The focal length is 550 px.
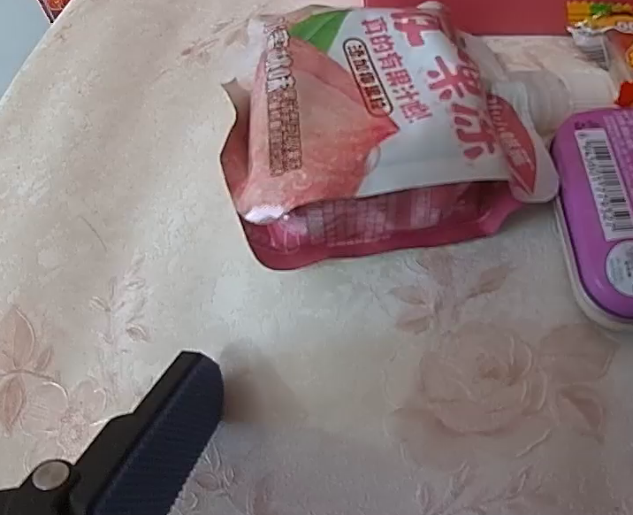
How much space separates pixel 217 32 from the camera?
192 mm

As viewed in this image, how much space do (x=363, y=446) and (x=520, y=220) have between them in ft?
0.219

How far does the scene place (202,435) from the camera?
10.8 cm

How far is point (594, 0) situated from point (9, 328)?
0.206 meters

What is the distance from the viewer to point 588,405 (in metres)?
0.102

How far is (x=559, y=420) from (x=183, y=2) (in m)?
0.207

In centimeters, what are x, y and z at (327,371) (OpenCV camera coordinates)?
(0.2, 2.5, 12.0)

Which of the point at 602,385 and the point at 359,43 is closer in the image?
the point at 602,385

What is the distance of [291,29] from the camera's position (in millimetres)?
129

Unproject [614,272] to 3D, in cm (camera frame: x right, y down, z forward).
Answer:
(6.1, 0.4, 9.9)

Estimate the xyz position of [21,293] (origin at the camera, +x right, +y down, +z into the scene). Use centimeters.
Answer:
(-9.0, 1.2, 14.5)

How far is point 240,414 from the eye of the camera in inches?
4.67

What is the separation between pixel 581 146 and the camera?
11.5 centimetres

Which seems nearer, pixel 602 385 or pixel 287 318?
pixel 602 385

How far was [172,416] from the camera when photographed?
3.81 inches

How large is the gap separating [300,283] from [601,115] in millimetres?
86

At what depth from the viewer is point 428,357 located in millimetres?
116

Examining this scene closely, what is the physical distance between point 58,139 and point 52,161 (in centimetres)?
1.0

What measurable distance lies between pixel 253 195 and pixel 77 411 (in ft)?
0.241

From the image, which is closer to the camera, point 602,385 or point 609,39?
point 602,385

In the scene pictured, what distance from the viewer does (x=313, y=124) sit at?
116mm
